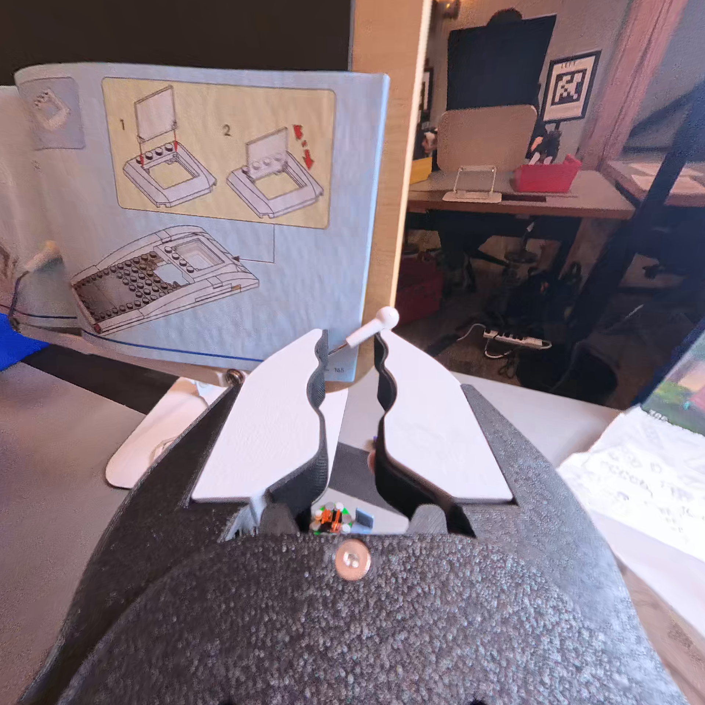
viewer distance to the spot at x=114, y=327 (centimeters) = 16.4
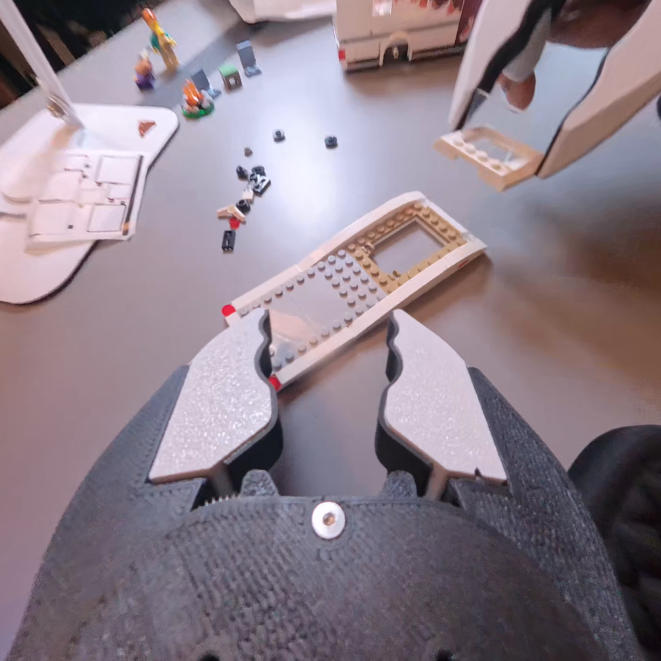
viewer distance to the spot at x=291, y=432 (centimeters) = 14.6
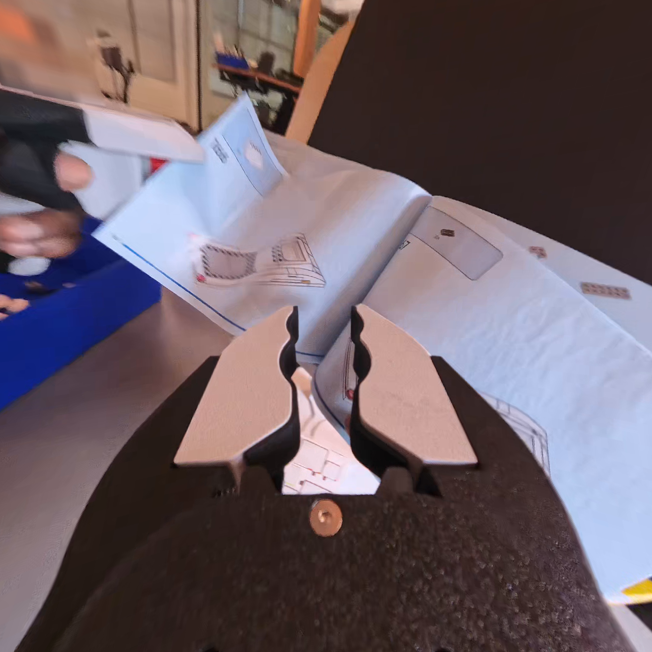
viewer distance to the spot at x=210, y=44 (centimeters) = 418.3
